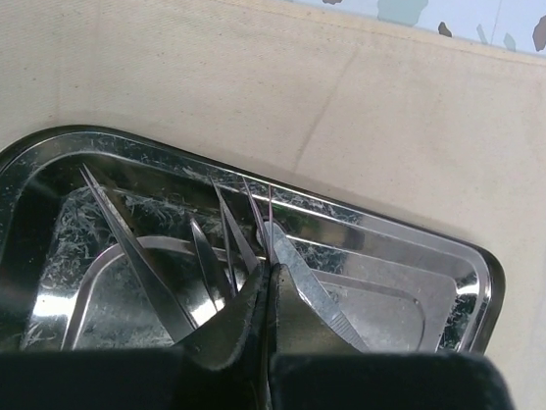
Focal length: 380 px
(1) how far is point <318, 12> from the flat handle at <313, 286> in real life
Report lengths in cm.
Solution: ~11.9 centimeters
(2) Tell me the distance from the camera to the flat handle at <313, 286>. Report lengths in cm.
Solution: Approximately 17.5 centimeters.
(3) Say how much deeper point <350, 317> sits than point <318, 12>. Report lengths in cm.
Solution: About 3.0 centimeters.
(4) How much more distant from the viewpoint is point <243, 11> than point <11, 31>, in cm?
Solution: 2.1 centimeters, approximately.
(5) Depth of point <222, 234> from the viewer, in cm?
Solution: That's 15.9 centimeters.
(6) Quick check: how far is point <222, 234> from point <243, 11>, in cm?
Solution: Roughly 8.8 centimeters.
